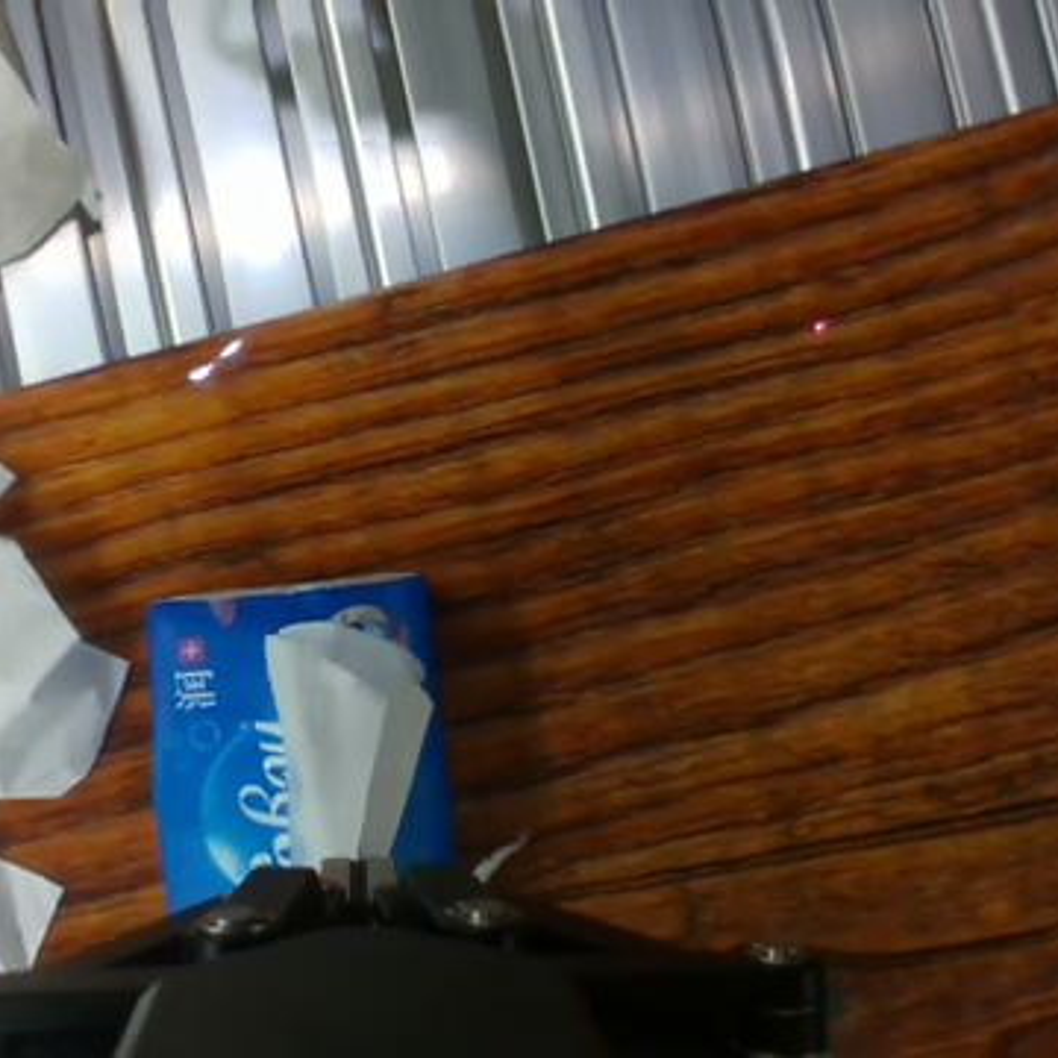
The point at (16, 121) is 5.1 centimetres above the work surface.
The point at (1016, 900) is 0.0 centimetres above the work surface.
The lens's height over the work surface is 47.7 centimetres.
